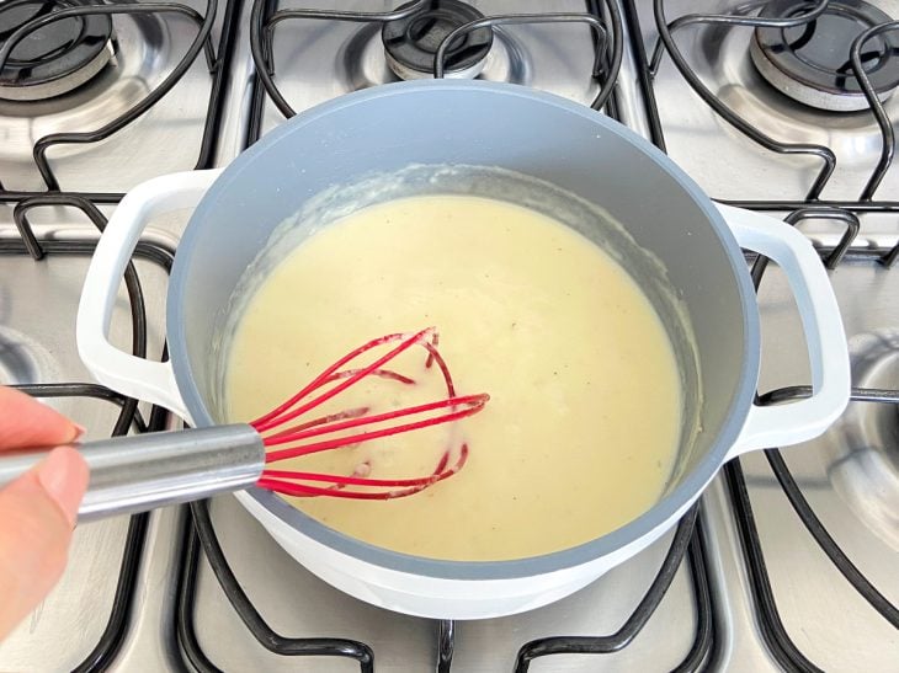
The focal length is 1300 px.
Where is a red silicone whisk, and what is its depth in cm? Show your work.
Location: (361, 423)
Opposite edges: (258, 482), (484, 394)
Size in the image = √((484 - 258)² + (482 - 394)²) = 243 px
True size ≈ 10.7 cm
Depth = focal length · true size / size in the image = 1300 · 10.7 / 243 = 57.2 cm
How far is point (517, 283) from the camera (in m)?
0.663
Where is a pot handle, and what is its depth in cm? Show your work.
Location: (814, 330)
Opposite edges: (785, 224), (807, 438)
Size in the image = √((807 - 785)² + (438 - 224)²) = 215 px
True size ≈ 8.4 cm
Depth = focal length · true size / size in the image = 1300 · 8.4 / 215 = 50.8 cm
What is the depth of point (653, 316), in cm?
64.7
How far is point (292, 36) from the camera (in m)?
0.725
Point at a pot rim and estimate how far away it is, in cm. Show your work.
Location: (482, 567)
Opposite edges: (181, 242), (733, 439)
Size in the image = √((733 - 181)² + (439 - 242)²) = 586 px
True size ≈ 21.3 cm
Depth = focal length · true size / size in the image = 1300 · 21.3 / 586 = 47.3 cm
